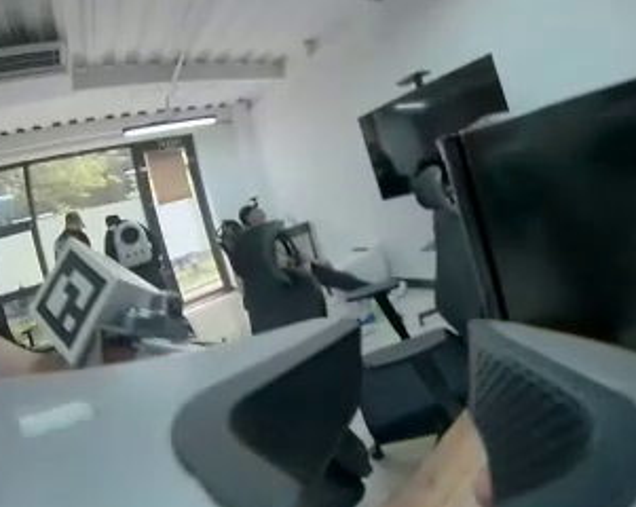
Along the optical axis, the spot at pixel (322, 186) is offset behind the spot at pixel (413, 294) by 77 centimeters.
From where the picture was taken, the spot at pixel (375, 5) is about 226 centimeters away.
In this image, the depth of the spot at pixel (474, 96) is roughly 148 centimeters.
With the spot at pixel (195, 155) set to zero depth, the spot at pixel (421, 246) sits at -252 centimeters.
